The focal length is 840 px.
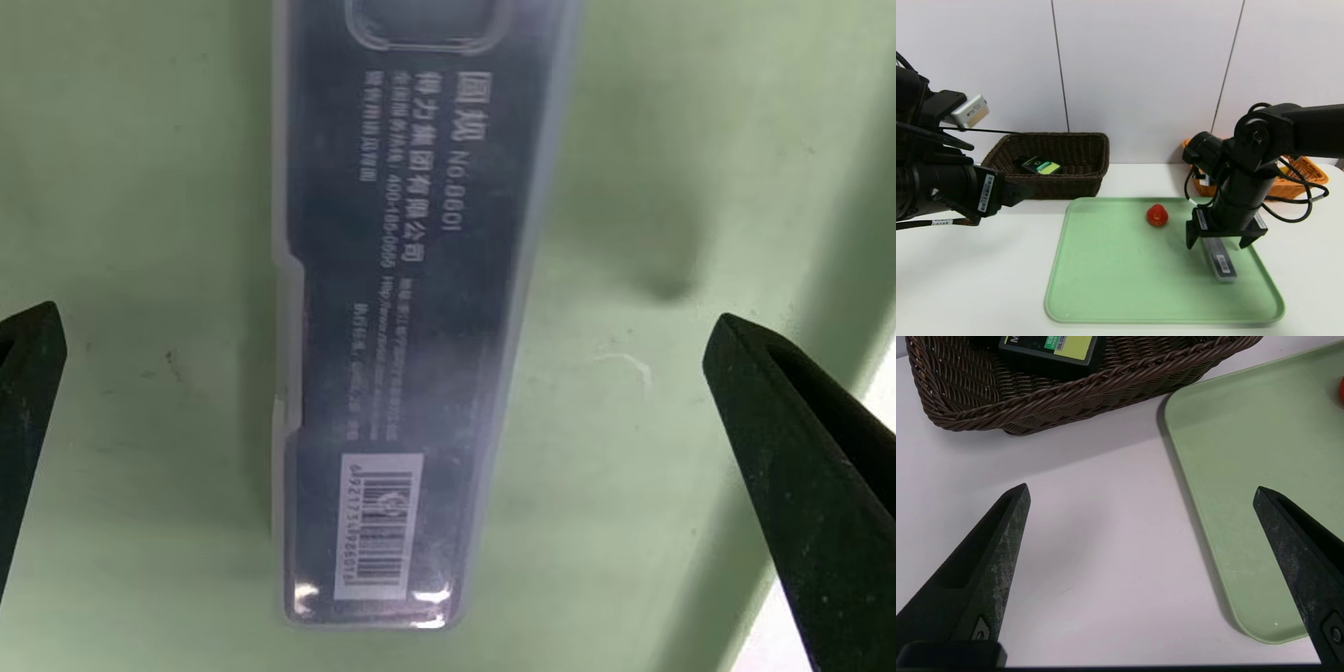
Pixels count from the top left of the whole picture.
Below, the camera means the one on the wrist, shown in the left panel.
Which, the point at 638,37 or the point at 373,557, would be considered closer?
the point at 638,37

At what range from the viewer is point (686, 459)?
0.161 metres

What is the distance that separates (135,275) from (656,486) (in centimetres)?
10.2

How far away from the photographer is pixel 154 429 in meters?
0.141

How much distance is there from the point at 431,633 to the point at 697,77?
0.392 ft

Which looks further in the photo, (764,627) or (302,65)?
(764,627)

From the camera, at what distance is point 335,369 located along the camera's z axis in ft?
0.401

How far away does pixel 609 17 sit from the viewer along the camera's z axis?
0.117 meters

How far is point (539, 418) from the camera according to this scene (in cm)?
15.1

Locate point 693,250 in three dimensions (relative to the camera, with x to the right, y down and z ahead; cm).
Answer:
(3.7, -1.3, 13.8)

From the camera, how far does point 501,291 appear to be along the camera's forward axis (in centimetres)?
11.9

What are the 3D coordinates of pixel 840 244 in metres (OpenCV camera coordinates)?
(0.059, -0.014, 0.140)

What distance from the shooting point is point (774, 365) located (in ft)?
0.363

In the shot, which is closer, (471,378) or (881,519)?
(881,519)

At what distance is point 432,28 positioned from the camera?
0.333ft

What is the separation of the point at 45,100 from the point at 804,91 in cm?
10.5

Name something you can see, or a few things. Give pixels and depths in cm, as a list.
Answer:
- case [403, 334]: 12.1 cm

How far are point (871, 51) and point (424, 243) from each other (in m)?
0.066
